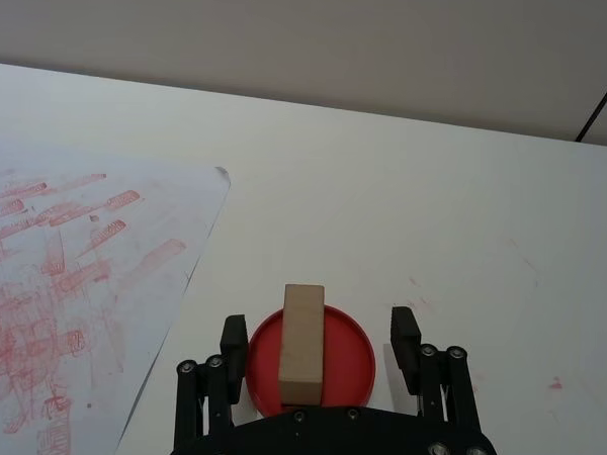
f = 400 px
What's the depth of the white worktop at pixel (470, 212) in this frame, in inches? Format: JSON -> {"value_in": 11}
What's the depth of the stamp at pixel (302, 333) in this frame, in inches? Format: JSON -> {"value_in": 7}
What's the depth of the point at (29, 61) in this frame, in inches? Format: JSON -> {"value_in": 14}
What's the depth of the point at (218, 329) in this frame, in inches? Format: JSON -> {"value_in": 9}
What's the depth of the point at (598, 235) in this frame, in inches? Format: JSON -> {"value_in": 11}
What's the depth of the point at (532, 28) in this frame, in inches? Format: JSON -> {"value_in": 11}
